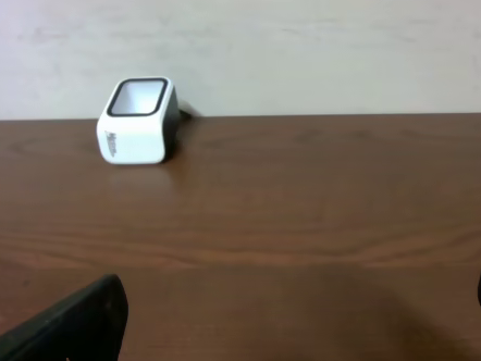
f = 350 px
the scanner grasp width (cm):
10.6
